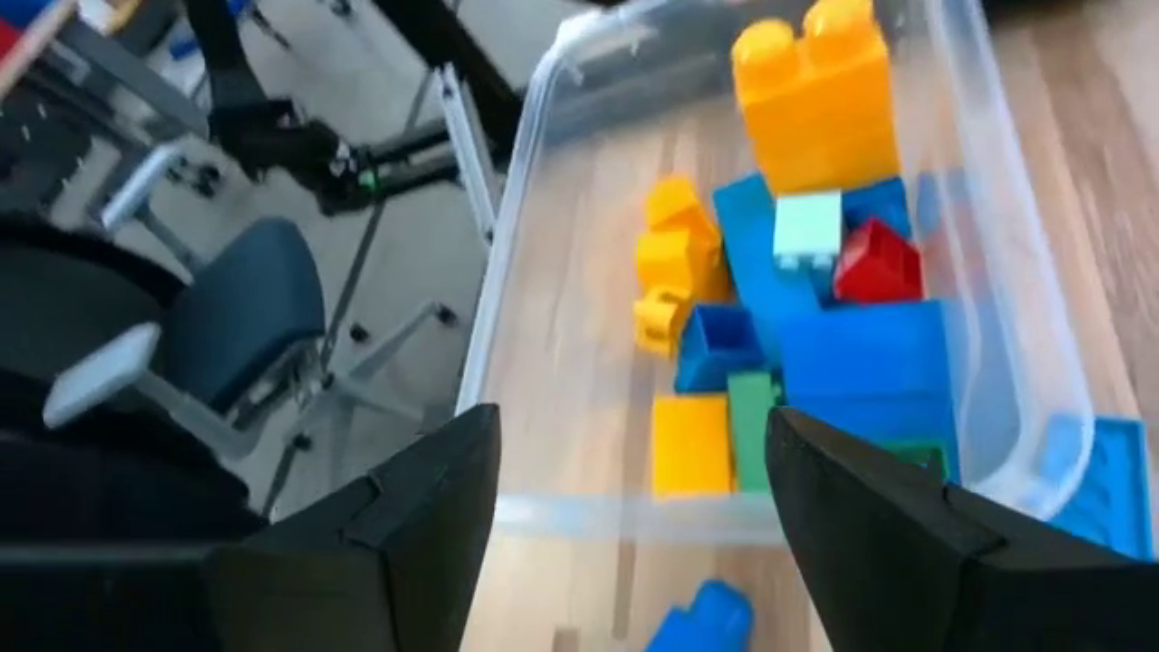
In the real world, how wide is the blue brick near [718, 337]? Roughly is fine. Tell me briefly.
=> About 41 millimetres, judging by the image.
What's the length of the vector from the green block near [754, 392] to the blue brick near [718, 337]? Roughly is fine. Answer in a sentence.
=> I'd say 41 millimetres.
